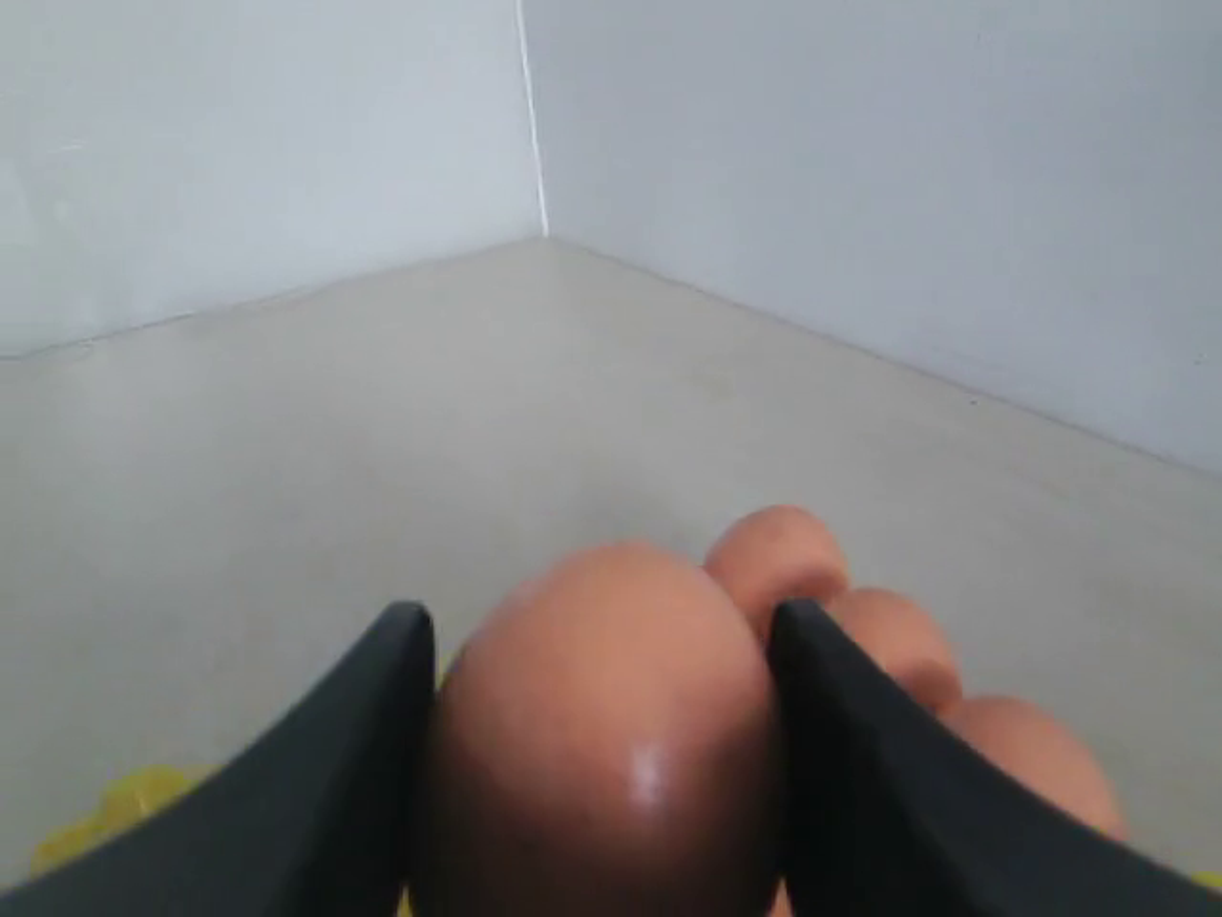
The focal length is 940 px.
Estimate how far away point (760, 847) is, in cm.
10.2
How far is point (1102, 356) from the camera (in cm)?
43.3
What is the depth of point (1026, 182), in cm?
44.1
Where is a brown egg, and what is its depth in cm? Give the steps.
Position in the image: (604, 763)
Endpoints: (430, 730), (778, 730)
Span in pixels = 778 - 430 = 348 px
Real span ≈ 3.9 cm
Depth = focal length × real span / span in pixels = 940 × 3.9 / 348 = 10.5 cm
